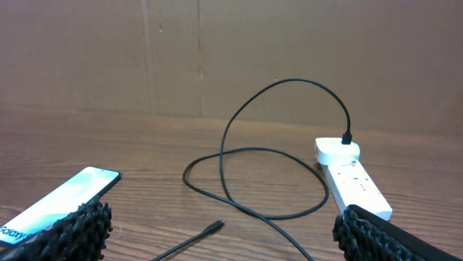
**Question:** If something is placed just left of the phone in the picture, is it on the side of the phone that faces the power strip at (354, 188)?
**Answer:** no

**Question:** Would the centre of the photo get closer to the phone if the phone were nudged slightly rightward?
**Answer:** yes

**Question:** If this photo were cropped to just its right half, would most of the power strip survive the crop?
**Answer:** yes

